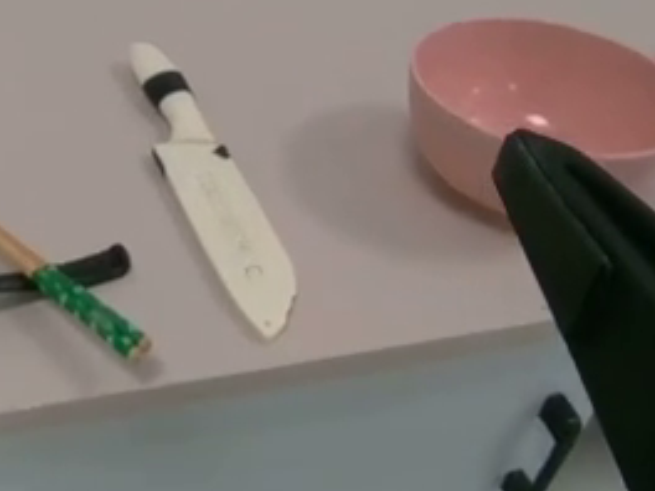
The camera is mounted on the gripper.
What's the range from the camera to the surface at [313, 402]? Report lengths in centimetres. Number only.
43
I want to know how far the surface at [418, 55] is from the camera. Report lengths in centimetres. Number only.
50
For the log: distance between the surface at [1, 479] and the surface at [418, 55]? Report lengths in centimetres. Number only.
33
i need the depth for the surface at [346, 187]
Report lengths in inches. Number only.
20
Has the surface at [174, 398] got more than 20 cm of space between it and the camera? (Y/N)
Y.
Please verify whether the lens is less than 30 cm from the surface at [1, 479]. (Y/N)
N.
